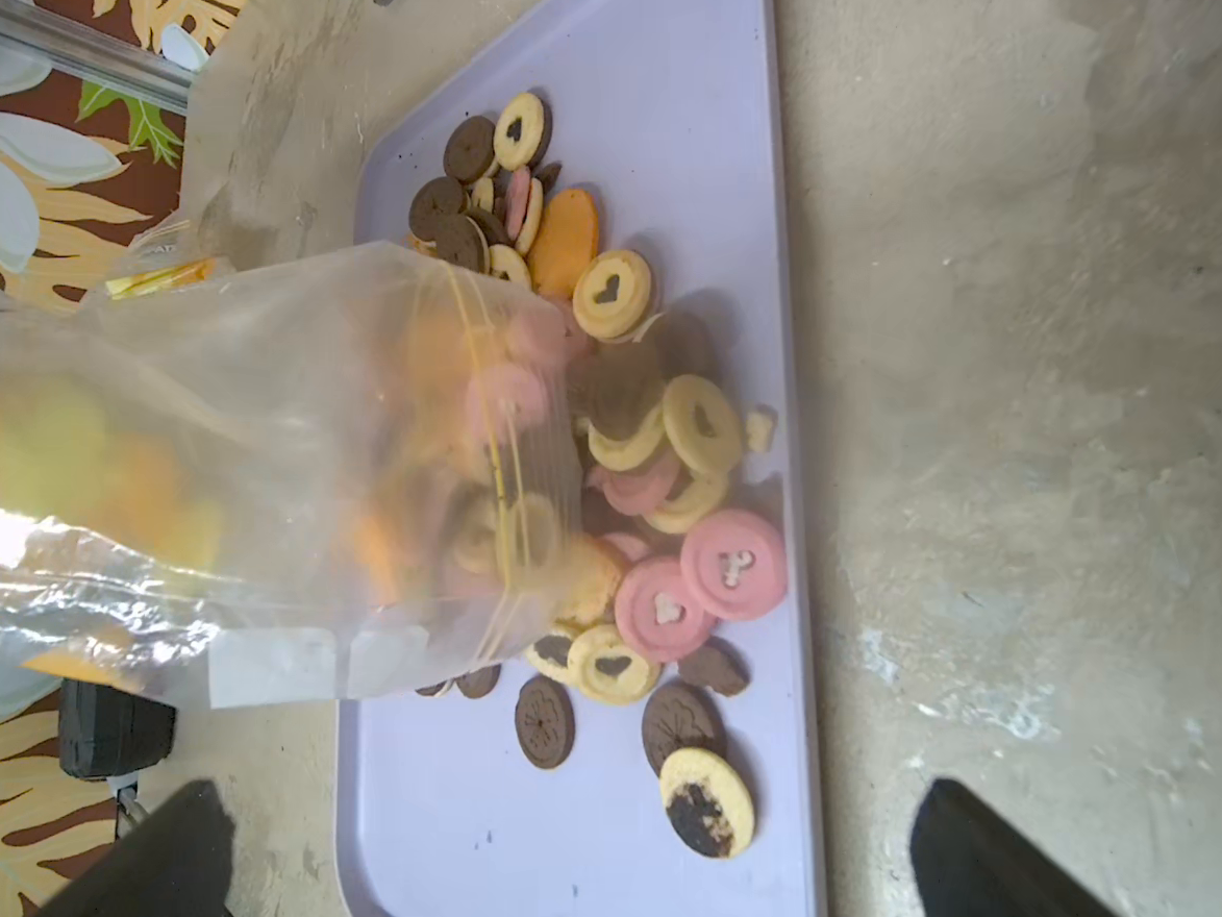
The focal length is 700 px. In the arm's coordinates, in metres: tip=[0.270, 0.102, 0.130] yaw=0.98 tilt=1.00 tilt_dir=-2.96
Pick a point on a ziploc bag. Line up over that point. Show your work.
Ziploc bag: pixel (233, 491)
Going straight down, the gripper lands at: (926, 706)
Error right in the picture ≈ -0.110 m
Error up in the picture ≈ 0.047 m
Picture right, in the arm's axes = (cos(yaw), sin(yaw)) = (cos(0.98), sin(0.98)) = (0.557, 0.830)
Picture up, in the arm's axes = (-sin(yaw), cos(yaw)) = (-0.830, 0.557)
Move = error right * picture right + error up * picture up = -0.110 * (0.557, 0.830) + 0.047 * (-0.830, 0.557) = (-0.100, -0.065) m
Target = tip + move = (0.270, 0.102) + (-0.100, -0.065) = (0.170, 0.037) m
Distance to move = sqrt((-0.100)^2 + (-0.065)^2) = 0.119 m
Lined up to begin with (within 0.02 m)? 0.119 >= 0.02, so no
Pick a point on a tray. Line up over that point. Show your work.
Tray: pixel (525, 886)
Going straight down, the gripper lands at: (926, 706)
Error right in the picture ≈ -0.153 m
Error up in the picture ≈ -0.084 m
Picture right, in the arm's axes = (cos(yaw), sin(yaw)) = (cos(0.98), sin(0.98)) = (0.557, 0.830)
Picture up, in the arm's axes = (-sin(yaw), cos(yaw)) = (-0.830, 0.557)
Move = error right * picture right + error up * picture up = -0.153 * (0.557, 0.830) + (-0.084) * (-0.830, 0.557) = (-0.016, -0.174) m
Target = tip + move = (0.270, 0.102) + (-0.016, -0.174) = (0.254, -0.072) m
Distance to move = sqrt((-0.016)^2 + (-0.174)^2) = 0.175 m
Lined up to begin with (within 0.02 m)? 0.175 >= 0.02, so no
